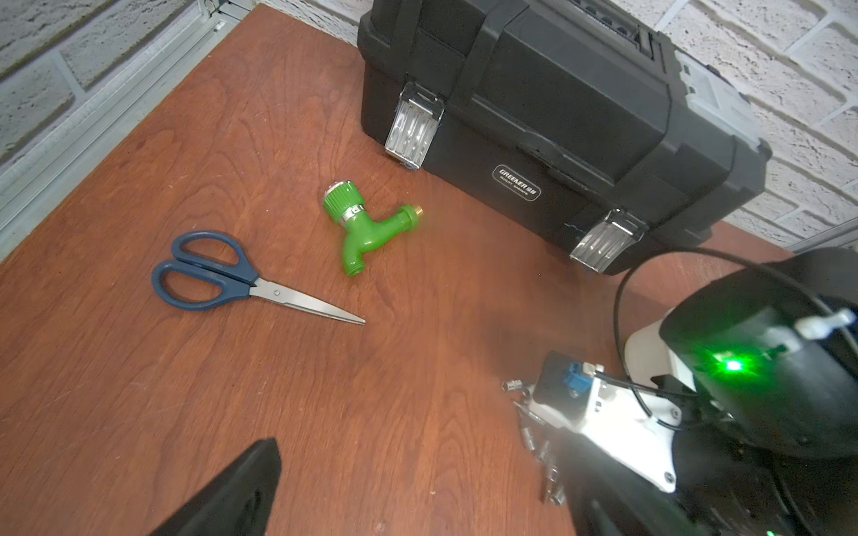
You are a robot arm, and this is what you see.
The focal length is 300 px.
Input: How far forward of the tool tip is the black toolbox at pixel (546, 103), along the tool axis?
a. 36 inches
b. 19 inches
c. 10 inches
Output: c.
Input: Report the black toolbox at pixel (546, 103)'s offset above or below the gripper's aim line in the gripper frame.
a. up 4 inches
b. down 4 inches
Output: a.
Input: Check whether the black toolbox at pixel (546, 103) lies right of the TCP.
a. No
b. Yes
Output: b.
Input: Compute the distance along the gripper's forward axis from the finger tips to the green pipe fitting at pixel (368, 235).
a. 4 inches
b. 17 inches
c. 9 inches
Output: c.
Input: So if I just push forward from here, do I pass within 0.9 inches of the green pipe fitting at pixel (368, 235)?
a. No
b. Yes
Output: a.
